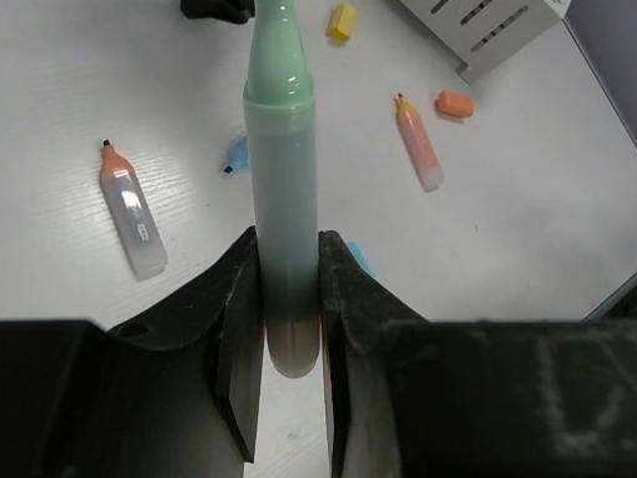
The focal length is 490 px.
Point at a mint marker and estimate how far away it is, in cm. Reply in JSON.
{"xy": [279, 86], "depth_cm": 8.8}
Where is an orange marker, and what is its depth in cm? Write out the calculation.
Location: (411, 124)
Endpoints: (399, 96), (436, 188)
Apparent span = √((436 − 399)² + (188 − 96)²) = 99 px
Physical span ≈ 10.3 cm
Depth = focal length × physical span / apparent span = 490 × 10.3 / 99 = 51.0 cm
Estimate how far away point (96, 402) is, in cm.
3.3
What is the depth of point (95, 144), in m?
0.358
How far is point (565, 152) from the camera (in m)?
0.614
